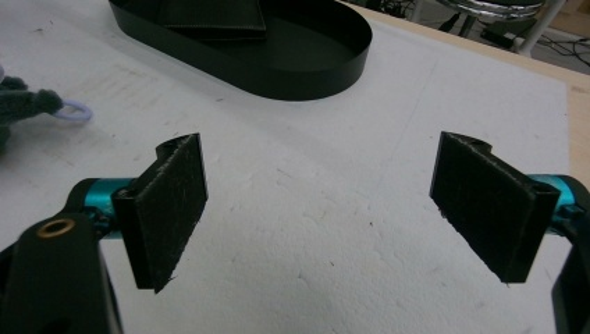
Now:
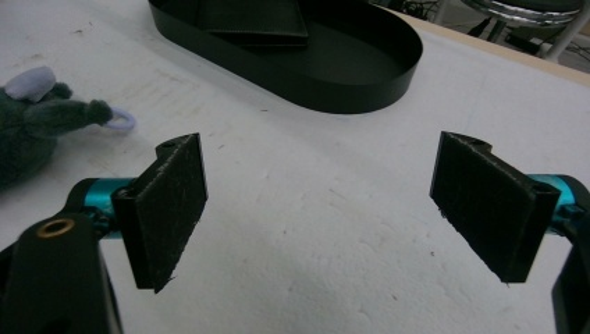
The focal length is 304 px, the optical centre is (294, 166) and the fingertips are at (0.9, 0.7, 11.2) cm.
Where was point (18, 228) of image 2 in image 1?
out of view
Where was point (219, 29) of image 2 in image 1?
[179, 25]
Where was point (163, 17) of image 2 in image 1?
[124, 15]
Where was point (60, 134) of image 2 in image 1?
[9, 123]
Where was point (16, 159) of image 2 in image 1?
out of view
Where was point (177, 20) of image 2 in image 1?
[138, 17]
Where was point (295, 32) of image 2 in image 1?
[254, 26]
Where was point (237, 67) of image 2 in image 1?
[195, 60]
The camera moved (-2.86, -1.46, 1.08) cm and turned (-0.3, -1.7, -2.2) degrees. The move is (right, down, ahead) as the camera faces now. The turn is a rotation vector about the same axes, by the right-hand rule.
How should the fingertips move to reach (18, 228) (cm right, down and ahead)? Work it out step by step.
Same point in image 1: out of view, so can't triangulate
Depth ≈ 16.9 cm
Right of the camera ≈ -15.5 cm
Down from the camera ≈ 3.5 cm
From the fingertips = (right, down, depth) - fingertips = (-15.5, 3.5, 16.9) - (0.9, 0.7, 11.2) = (-16.4, 2.8, 5.7) cm
Between the fingers? no
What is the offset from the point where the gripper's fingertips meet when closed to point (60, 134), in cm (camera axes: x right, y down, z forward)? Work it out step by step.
Same point in image 1: (9, 123)
Lens distortion: small
Corrected for the turn = (9, 123) rotated by (0.3, 1.7, 2.2) degrees = (27, 112)
Shift in x = 27 - 60 = -33 px
Pixels from centre = 27 - 294 = -267 px
Depth = (focal length · move right - pixels from centre · move ahead) / shift = (304 · (-2.86) - (-267) · 1.08) / (-33) = (-869.44 - (-288.36)) / (-33) = -581.08 / (-33) = 17.6 cm
Right of the camera ≈ -13.7 cm
Down from the camera ≈ -1.9 cm
From the fingertips = (right, down, depth) - fingertips = (-13.7, -1.9, 17.6) - (0.9, 0.7, 11.2) = (-14.6, -2.6, 6.4) cm
Between the fingers? no
